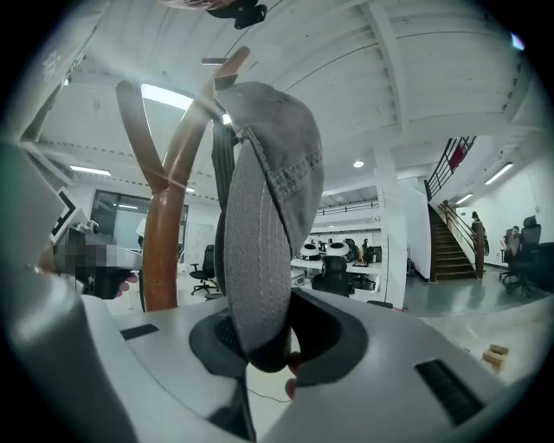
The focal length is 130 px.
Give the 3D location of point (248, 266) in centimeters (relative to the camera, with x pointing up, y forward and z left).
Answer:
(-2.4, 7.1, 1.8)

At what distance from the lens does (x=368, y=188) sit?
1280 mm

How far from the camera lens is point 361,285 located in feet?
8.410

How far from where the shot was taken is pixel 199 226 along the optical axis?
14.183ft

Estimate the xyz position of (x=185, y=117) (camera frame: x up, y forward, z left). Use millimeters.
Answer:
(122, 105, 107)

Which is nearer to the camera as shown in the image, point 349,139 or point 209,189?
point 349,139

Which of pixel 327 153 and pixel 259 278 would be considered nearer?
pixel 259 278

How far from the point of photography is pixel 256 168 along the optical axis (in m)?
0.078

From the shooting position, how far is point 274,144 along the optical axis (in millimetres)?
87

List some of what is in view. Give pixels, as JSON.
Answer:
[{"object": "staircase", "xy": [450, 238]}]

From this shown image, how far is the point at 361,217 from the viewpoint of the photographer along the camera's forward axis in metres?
4.776

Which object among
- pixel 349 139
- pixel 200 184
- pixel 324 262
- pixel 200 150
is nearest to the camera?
pixel 324 262

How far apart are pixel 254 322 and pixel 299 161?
0.121 m

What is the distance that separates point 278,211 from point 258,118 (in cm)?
7.9

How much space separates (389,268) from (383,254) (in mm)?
444

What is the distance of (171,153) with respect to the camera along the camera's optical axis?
9.7cm

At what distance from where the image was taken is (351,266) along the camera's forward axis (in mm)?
1193

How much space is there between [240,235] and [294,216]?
46 mm
